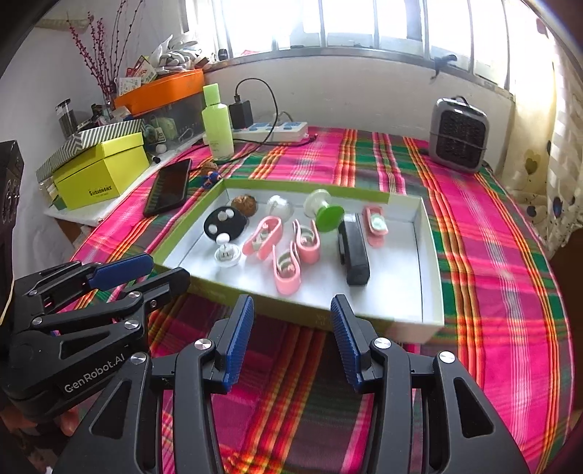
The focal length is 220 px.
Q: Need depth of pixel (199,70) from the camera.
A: 0.463 m.
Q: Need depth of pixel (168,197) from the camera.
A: 0.312 m.
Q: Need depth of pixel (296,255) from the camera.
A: 0.194 m.
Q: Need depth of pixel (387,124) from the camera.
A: 0.511 m.
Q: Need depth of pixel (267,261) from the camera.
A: 0.213 m.
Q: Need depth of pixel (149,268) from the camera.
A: 0.158 m.
